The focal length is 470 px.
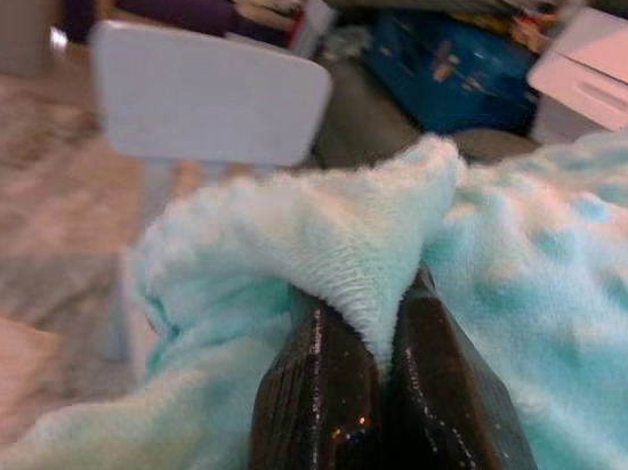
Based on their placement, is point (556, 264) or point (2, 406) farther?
point (2, 406)

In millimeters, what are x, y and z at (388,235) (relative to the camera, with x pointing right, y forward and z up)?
(13, 79, 0)

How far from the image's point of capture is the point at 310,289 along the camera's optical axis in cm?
7.7

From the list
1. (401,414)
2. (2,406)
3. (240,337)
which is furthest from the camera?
(2,406)

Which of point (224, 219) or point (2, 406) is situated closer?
point (224, 219)

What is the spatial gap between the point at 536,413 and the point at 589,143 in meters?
0.137

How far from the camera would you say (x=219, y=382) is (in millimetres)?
94

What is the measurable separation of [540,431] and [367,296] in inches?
1.72

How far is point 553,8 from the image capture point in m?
1.137

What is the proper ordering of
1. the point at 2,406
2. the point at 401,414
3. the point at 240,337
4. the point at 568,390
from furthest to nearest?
the point at 2,406 → the point at 240,337 → the point at 568,390 → the point at 401,414

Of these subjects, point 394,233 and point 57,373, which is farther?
point 57,373

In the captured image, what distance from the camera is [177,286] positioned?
118mm

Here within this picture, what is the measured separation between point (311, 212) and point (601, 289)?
62mm

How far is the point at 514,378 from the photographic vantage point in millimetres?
88

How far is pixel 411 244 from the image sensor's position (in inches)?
3.21

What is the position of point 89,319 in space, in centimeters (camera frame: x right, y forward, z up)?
(-48.6, 101.9, -18.5)

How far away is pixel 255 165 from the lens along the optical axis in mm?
852

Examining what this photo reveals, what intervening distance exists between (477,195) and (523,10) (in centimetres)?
128.4

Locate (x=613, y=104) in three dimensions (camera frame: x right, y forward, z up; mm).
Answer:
(608, 918, 266)

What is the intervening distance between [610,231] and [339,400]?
82mm

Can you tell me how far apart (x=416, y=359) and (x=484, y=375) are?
10 millimetres

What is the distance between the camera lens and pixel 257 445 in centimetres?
6.0

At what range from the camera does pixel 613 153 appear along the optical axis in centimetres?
16.6
